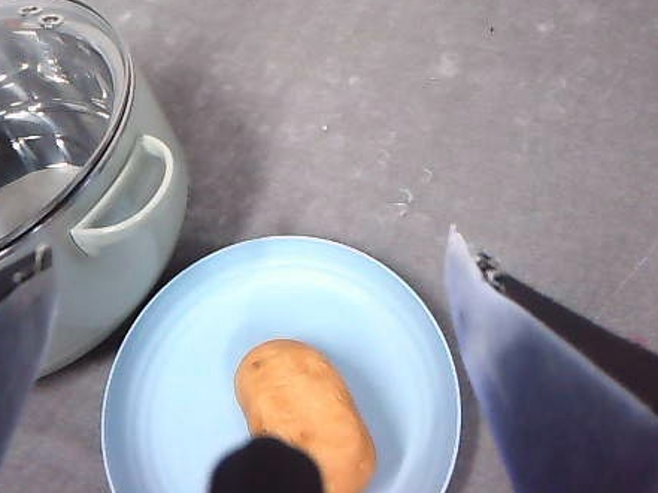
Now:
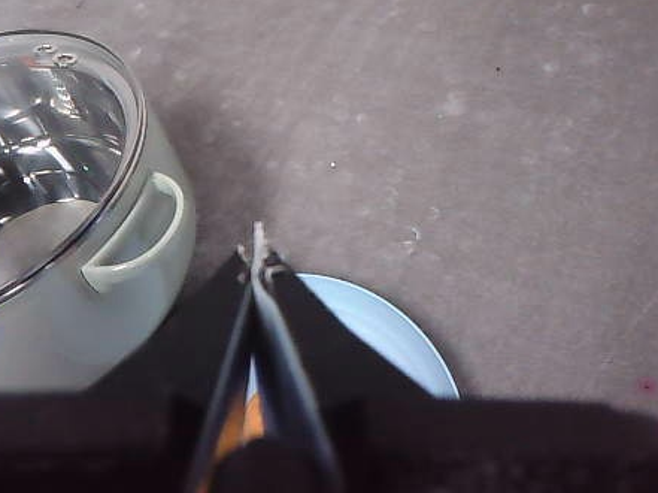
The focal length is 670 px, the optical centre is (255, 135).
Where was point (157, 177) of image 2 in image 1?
[146, 139]
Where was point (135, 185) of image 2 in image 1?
[123, 148]
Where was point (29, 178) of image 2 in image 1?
[17, 144]
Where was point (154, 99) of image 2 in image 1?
[144, 63]
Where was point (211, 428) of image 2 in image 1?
on the gripper
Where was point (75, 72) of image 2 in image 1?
[60, 34]
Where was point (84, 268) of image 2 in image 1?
[72, 230]
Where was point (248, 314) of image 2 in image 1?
on the gripper
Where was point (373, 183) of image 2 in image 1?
[365, 145]
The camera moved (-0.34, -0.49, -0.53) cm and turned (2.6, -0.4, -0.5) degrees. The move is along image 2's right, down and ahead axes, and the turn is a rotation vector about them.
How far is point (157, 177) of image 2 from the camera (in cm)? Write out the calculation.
In image 1: (146, 139)
Lens distortion: small
Corrected for the turn = (146, 139) rotated by (-2.6, 0.4, 0.5) degrees = (150, 168)
Shift in y = 168 − 177 = -9 px, too small to triangulate
Depth by eye ≈ 41.1 cm
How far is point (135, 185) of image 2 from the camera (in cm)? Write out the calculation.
In image 1: (123, 148)
Lens distortion: small
Corrected for the turn = (123, 148) rotated by (-2.6, 0.4, 0.5) degrees = (127, 177)
Shift in x = 127 − 135 = -8 px, too small to triangulate
Depth by eye ≈ 38.9 cm
